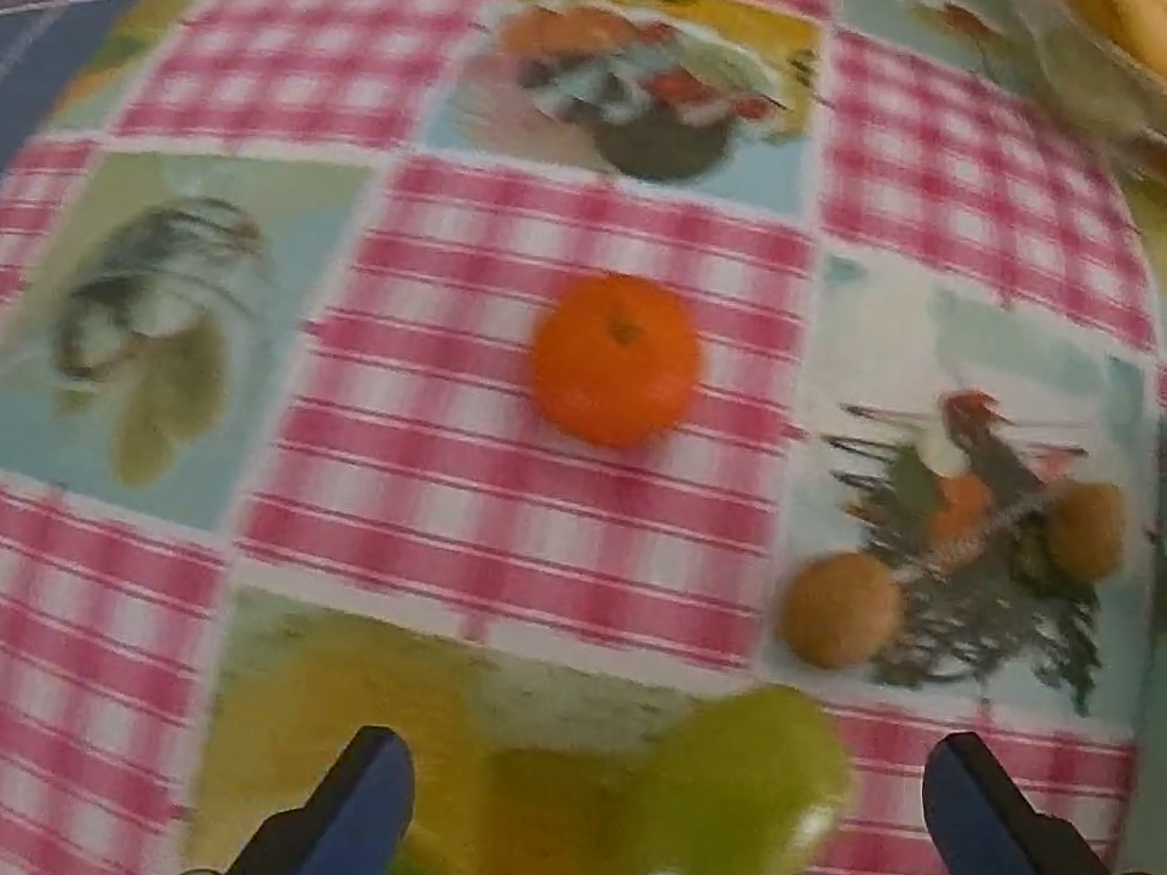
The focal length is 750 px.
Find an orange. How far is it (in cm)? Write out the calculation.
Position in the image: (612, 370)
Endpoints: (592, 442), (639, 278)
Size in the image = √((639 − 592)² + (442 − 278)²) = 171 px
Real size ≈ 3.7 cm
Distance from the camera = focal length × real size / size in the image = 750 × 3.7 / 171 = 16.2 cm
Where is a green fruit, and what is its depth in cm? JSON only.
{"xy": [748, 786], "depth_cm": 12.7}
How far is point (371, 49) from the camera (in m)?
0.202
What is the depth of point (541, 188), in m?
0.193
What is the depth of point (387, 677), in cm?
15.3
